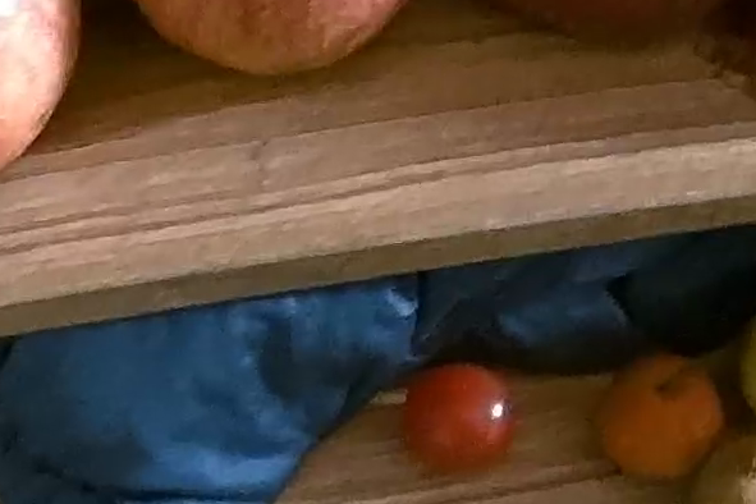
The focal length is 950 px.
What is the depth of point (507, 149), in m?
0.187
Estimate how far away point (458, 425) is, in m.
0.213
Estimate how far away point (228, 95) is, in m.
0.195
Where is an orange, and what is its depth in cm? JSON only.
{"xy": [661, 411], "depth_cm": 20.9}
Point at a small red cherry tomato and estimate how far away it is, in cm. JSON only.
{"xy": [456, 411], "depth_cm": 21.3}
